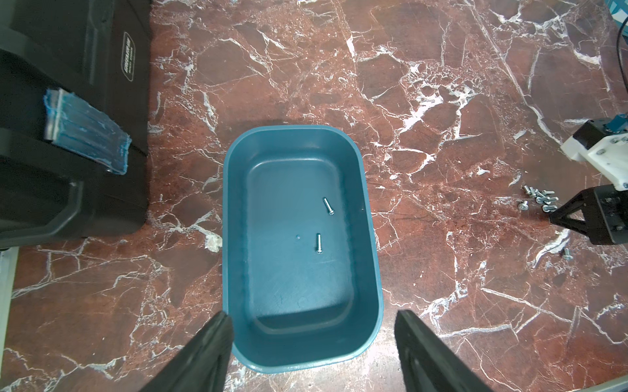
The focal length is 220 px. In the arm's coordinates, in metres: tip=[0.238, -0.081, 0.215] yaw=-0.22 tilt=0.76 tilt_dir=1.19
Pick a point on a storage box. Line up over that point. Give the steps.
Storage box: at (226, 210)
Spot straight below the gripper: (289, 281)
Offset right in the image ~ -0.072 m
Offset up in the image ~ 0.072 m
Image right, in the arm's axes = (cos(yaw), sin(yaw)) = (cos(-0.22), sin(-0.22)) = (0.976, -0.218)
Image up, in the arm's axes = (-sin(yaw), cos(yaw)) = (0.218, 0.976)
Move = offset right * image right + offset up * image up = -0.072 * (0.976, -0.218) + 0.072 * (0.218, 0.976) = (-0.055, 0.086) m
New position = tip + move = (0.238, -0.081) + (-0.055, 0.086) = (0.183, 0.005) m
Length of the move = sqrt((-0.055)**2 + 0.086**2) = 0.102 m
Lined up to begin with (within 0.02 m)? 0.102 >= 0.02, so no
